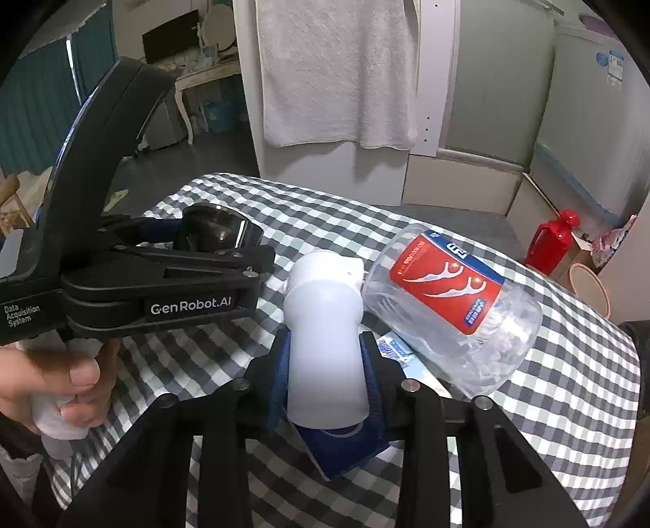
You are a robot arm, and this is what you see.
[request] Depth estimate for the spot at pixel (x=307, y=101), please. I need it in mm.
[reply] Around 705 mm.
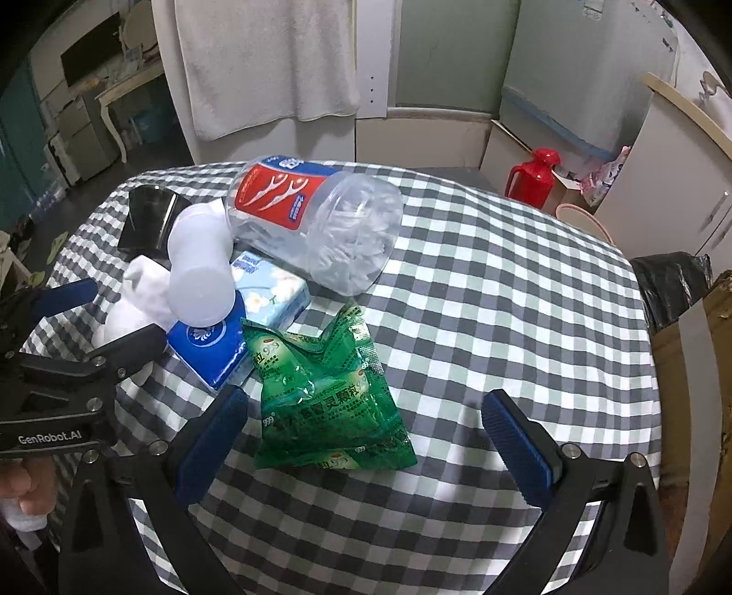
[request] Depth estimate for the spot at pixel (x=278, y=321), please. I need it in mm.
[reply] Around 133 mm.
